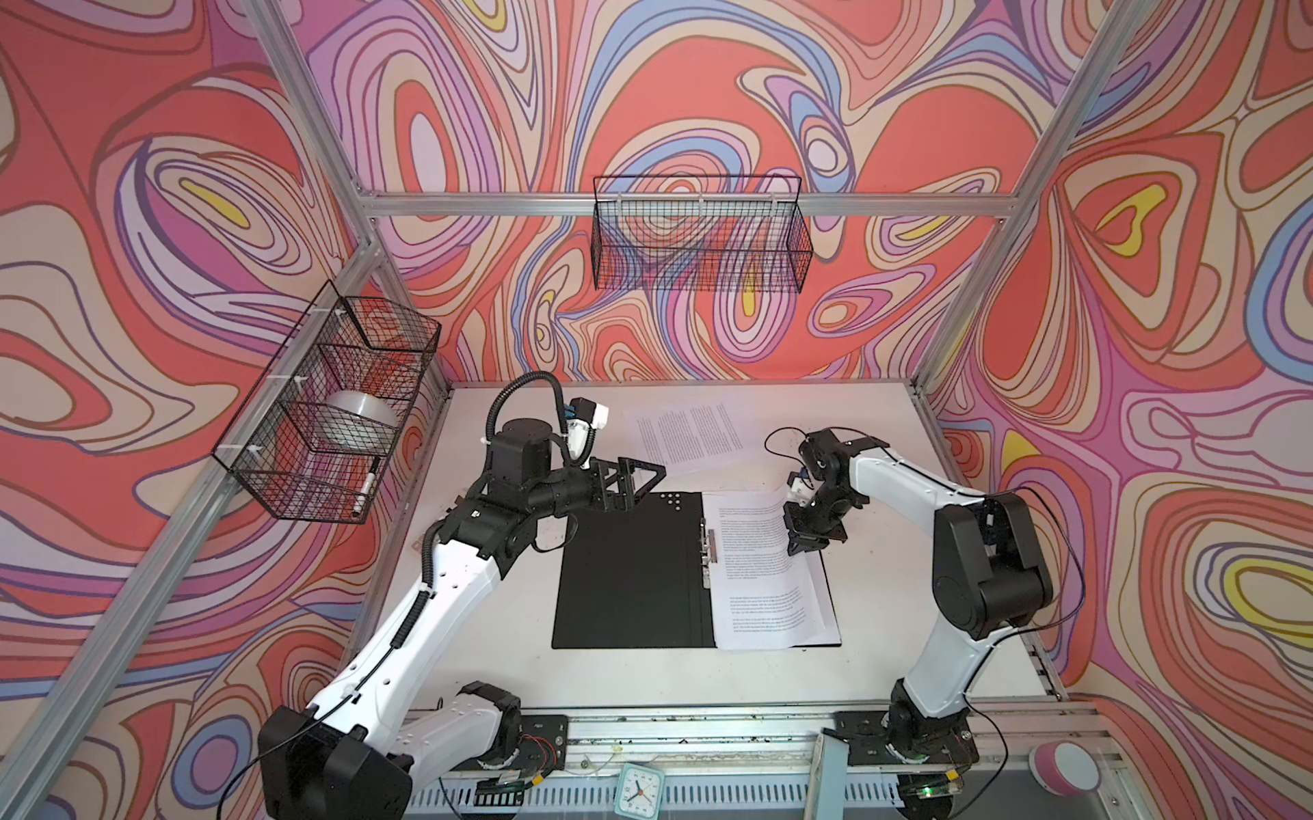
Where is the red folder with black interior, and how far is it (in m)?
(641, 575), 0.919 m
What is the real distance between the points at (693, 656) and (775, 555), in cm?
24.0
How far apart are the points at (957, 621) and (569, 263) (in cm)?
90.0
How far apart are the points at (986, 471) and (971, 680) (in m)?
0.591
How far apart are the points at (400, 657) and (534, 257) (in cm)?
81.0
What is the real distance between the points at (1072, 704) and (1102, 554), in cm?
27.8
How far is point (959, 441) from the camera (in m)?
1.142
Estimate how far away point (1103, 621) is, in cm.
76.3
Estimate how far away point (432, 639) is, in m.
0.451
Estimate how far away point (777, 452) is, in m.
0.902
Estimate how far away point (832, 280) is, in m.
1.069
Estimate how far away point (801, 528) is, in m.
0.822
